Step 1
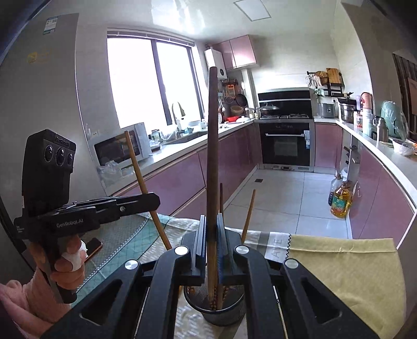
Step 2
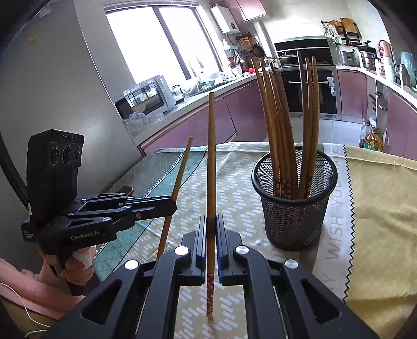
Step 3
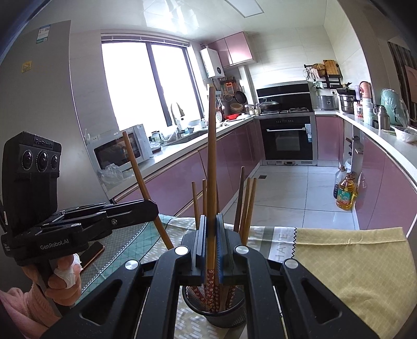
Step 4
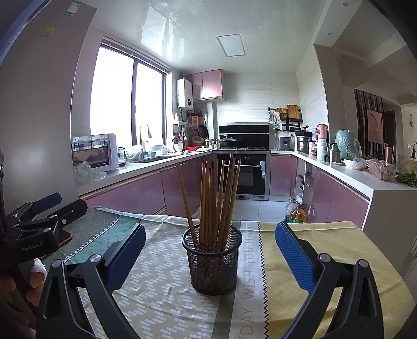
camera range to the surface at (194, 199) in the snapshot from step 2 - 12.4 inches
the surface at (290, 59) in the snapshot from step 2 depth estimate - 61.6 inches
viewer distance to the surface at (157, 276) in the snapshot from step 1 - 2.4 inches
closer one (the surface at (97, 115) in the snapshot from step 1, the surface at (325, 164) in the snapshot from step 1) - the surface at (97, 115) in the snapshot from step 1
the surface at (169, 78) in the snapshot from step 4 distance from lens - 86.2 inches
